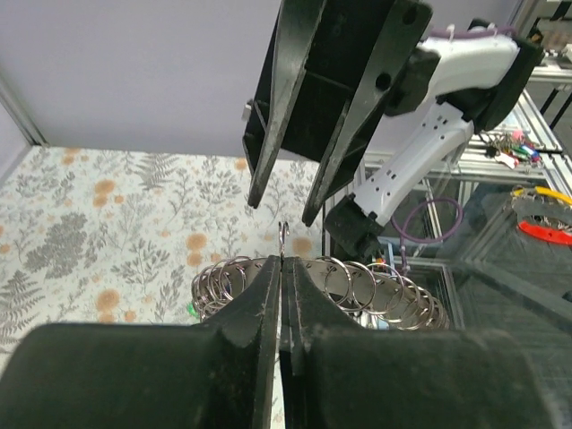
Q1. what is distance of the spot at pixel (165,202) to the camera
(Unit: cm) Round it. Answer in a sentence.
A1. The camera sees the spot at pixel (165,202) at a depth of 74 cm.

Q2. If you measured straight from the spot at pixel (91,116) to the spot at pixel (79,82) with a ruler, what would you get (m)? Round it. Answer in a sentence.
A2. The spot at pixel (79,82) lies at a distance from the spot at pixel (91,116) of about 0.09 m.

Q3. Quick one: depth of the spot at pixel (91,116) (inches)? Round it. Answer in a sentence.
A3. The spot at pixel (91,116) lies at roughly 32 in from the camera.

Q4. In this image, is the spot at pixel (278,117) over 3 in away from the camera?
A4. Yes.

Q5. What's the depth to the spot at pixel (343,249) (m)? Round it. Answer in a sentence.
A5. The spot at pixel (343,249) is at a depth of 0.58 m.

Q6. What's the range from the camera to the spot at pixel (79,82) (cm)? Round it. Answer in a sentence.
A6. Looking through the camera, the spot at pixel (79,82) is about 76 cm away.

